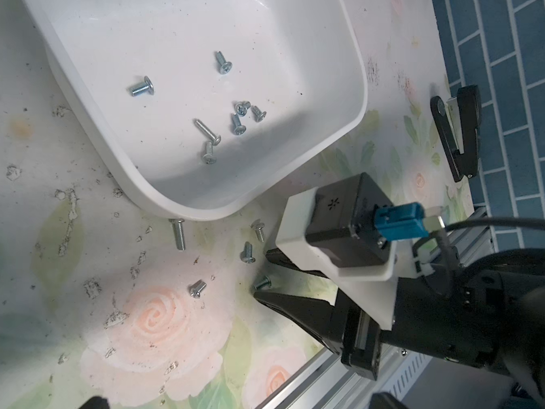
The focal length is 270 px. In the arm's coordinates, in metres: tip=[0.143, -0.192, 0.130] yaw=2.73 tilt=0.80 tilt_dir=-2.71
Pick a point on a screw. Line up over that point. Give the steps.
Screw: pixel (214, 138)
Where the gripper would land: (145, 332)
Offset right in the picture ≈ 0.051 m
Offset up in the picture ≈ 0.144 m
Picture right, in the arm's axes = (cos(yaw), sin(yaw)) = (cos(2.73), sin(2.73)) = (-0.916, 0.400)
Picture up, in the arm's axes = (-sin(yaw), cos(yaw)) = (-0.400, -0.916)
Move = offset right × picture right + offset up × picture up = 0.051 × (-0.916, 0.400) + 0.144 × (-0.400, -0.916) = (-0.104, -0.112) m
Goal = tip + move = (0.143, -0.192) + (-0.104, -0.112) = (0.039, -0.304) m
Length of the move = √((-0.104)² + (-0.112)²) = 0.153 m
Lined up before the move (within 0.02 m)? 0.153 ≥ 0.02, so no
